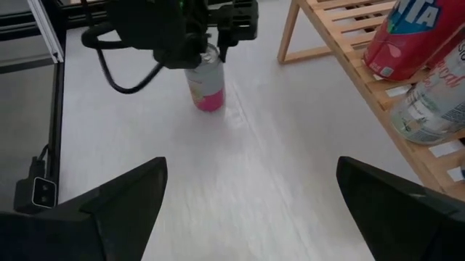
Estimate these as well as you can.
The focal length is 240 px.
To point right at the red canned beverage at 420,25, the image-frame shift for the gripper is up.
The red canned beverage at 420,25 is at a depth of 22.7 cm.
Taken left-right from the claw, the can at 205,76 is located 5.3 cm to the left.
